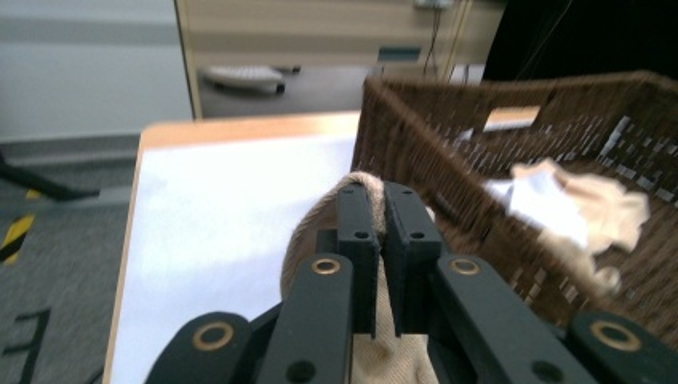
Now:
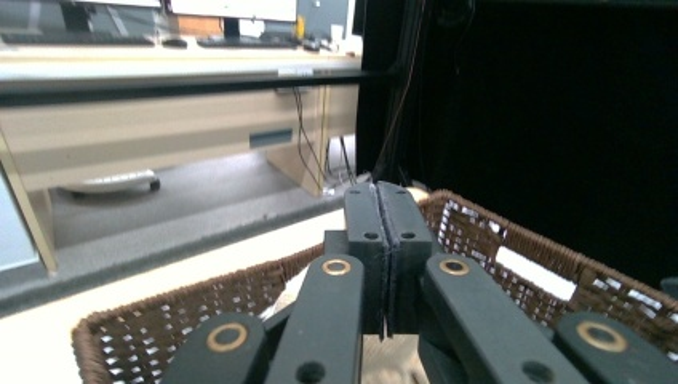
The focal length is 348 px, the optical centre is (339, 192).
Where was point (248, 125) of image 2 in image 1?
[381, 37]
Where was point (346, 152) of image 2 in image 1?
[467, 83]
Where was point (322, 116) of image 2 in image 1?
[453, 40]
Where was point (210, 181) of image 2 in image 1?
[328, 93]
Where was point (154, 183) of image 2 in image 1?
[280, 86]
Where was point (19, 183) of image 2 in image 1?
[192, 59]
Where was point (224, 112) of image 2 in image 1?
[362, 20]
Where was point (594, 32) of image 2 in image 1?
out of view
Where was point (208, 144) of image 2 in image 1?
[341, 51]
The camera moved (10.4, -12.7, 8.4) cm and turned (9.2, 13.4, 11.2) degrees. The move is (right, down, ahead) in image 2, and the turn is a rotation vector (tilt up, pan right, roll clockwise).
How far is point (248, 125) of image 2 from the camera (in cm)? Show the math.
Same point in image 1: (381, 37)
Lens distortion: small
Corrected for the turn = (381, 37) rotated by (-9.2, -13.4, -11.2) degrees = (275, 102)
Disparity in x = 275 − 248 = 27 px
Pixels from centre = 275 − 339 = -64 px
Depth = (focal length × move right − pixels from centre × move ahead) / disparity = (348 × 10.4 − (-64) × 8.4) / 27 = (3619.2 − (-537.6)) / 27 = 4156.8 / 27 = 154.0 cm
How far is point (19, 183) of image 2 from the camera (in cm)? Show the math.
Same point in image 1: (192, 59)
Lens distortion: small
Corrected for the turn = (192, 59) rotated by (-9.2, -13.4, -11.2) degrees = (72, 147)
Disparity in x = 72 − 19 = 53 px
Pixels from centre = 72 − 339 = -267 px
Depth = (focal length × move right − pixels from centre × move ahead) / disparity = (348 × 10.4 − (-267) × 8.4) / 53 = (3619.2 − (-2242.8)) / 53 = 5862 / 53 = 110.6 cm
